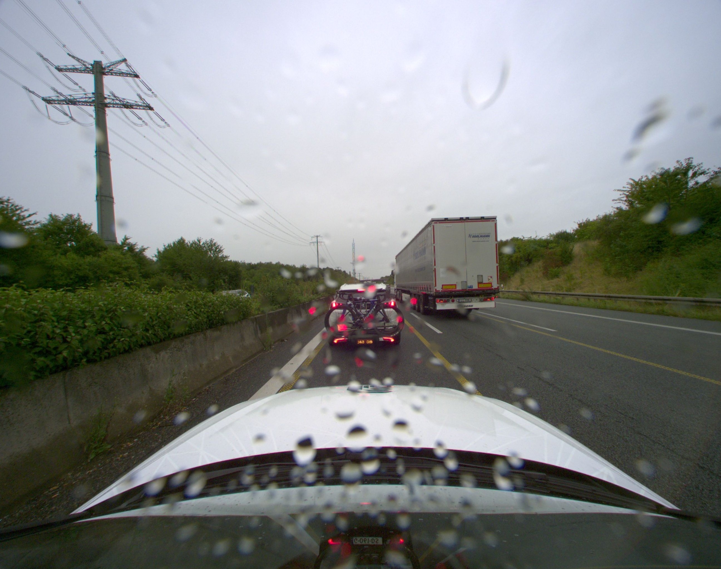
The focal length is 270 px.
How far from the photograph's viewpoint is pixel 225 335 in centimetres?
497

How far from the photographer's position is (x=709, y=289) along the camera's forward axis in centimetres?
1135

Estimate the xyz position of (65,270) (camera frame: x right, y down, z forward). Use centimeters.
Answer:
(-2369, -97, 2127)

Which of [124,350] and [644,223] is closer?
[124,350]

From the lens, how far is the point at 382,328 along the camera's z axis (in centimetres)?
602

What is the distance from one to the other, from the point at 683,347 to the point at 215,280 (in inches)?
1888

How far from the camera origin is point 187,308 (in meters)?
3.89

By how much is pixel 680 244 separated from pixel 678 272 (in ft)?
18.4

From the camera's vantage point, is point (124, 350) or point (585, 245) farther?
point (585, 245)

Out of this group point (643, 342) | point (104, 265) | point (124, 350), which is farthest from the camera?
point (104, 265)

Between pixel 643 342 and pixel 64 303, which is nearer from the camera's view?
pixel 64 303

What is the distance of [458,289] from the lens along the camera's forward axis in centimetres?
1028

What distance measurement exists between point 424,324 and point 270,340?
18.8ft

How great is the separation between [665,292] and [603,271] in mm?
9553

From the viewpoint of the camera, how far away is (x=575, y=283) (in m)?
22.9

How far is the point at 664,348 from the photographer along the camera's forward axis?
592 centimetres

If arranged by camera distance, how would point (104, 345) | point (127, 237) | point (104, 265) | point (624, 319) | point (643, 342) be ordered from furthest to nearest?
point (127, 237) → point (104, 265) → point (624, 319) → point (643, 342) → point (104, 345)

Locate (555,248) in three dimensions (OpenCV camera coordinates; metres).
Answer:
(24.98, -4.51, 35.56)

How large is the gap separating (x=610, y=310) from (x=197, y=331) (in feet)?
57.7

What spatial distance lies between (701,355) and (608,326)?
12.7 ft

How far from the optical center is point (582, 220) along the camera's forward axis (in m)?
38.2

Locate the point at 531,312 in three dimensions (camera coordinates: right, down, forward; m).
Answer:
(8.06, 1.43, 13.13)

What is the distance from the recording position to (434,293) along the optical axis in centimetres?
1051
